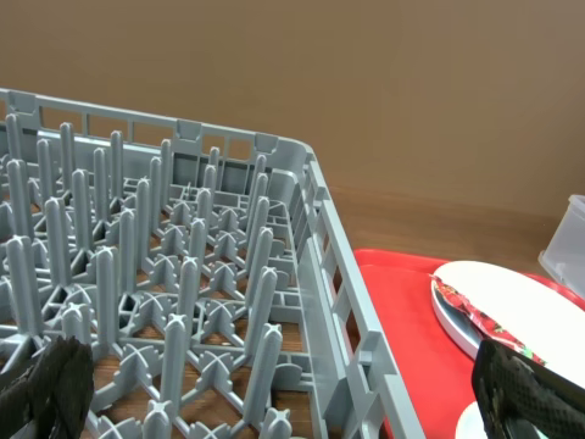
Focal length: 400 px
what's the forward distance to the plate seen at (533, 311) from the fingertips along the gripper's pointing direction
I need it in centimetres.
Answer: 27.9 centimetres
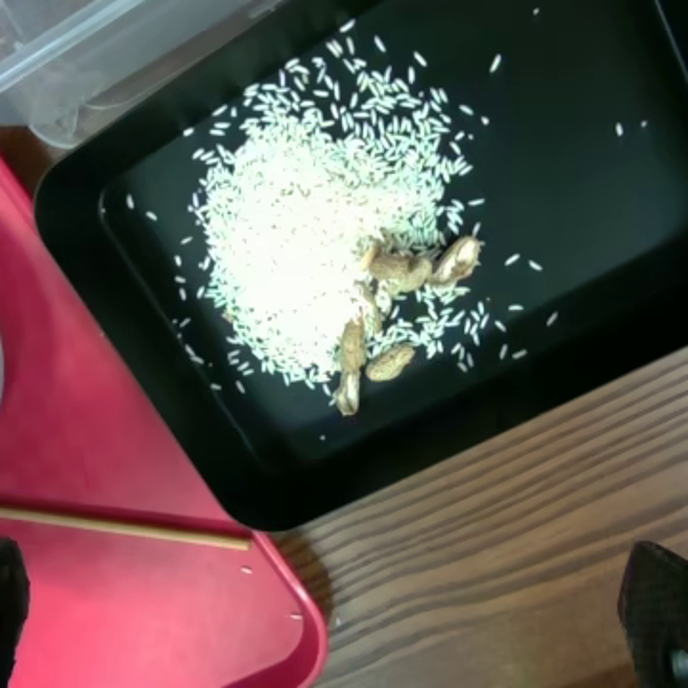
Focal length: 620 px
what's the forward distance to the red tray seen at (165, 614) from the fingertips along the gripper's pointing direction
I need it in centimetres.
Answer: 18.5 centimetres
